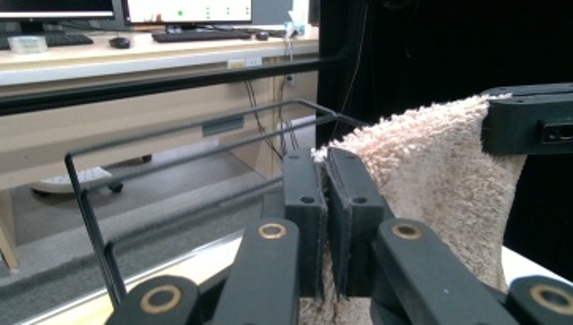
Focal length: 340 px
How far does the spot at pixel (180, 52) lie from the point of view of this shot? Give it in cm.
Maybe 128.6 centimeters.
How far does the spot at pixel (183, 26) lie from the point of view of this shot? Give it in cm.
Maybe 157.1 centimeters.
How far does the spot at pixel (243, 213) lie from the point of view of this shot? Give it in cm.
Maybe 158.7 centimeters.
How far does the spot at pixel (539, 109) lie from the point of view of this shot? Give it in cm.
Maybe 13.7 centimeters.
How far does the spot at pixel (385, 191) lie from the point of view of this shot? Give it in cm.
Maybe 13.1 centimeters.
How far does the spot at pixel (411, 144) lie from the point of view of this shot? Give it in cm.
Maybe 13.1 centimeters.
